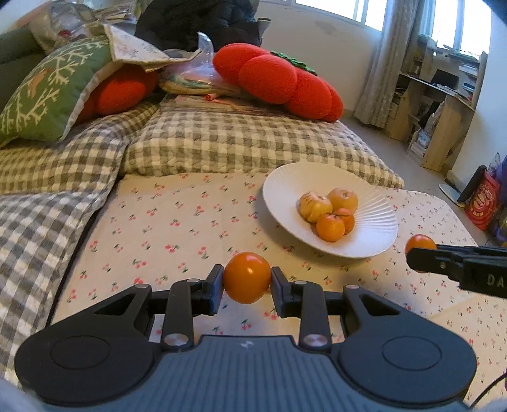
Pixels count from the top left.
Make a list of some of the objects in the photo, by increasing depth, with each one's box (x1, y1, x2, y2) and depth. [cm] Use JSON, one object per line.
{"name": "white plate", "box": [263, 162, 398, 258], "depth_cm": 31.5}
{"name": "checkered sofa cushion", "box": [120, 98, 403, 188], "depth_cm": 38.8}
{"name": "red plush cushion", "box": [238, 54, 298, 104], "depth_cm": 44.1}
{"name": "red plush cushion", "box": [95, 64, 158, 116], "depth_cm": 44.5}
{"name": "red plush cushion", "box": [213, 43, 270, 86], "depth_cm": 45.8}
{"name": "red plush cushion", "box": [285, 68, 332, 119], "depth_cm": 47.2}
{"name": "red plush cushion", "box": [322, 80, 344, 122], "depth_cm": 53.8}
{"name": "clear plastic bag", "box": [159, 32, 242, 97], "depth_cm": 54.5}

